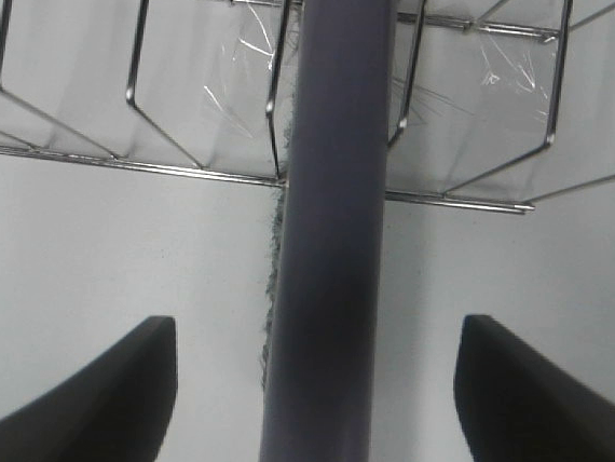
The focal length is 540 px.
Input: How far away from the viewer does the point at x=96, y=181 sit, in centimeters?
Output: Somewhere near 25.0cm.
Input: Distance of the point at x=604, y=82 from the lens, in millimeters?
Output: Estimated at 244mm.
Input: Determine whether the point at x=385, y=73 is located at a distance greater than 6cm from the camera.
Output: Yes.
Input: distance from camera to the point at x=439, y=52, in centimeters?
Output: 24.5cm or so.
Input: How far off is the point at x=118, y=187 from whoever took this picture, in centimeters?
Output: That's 25.0cm.
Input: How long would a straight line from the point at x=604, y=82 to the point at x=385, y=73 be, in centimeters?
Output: ~15.3cm
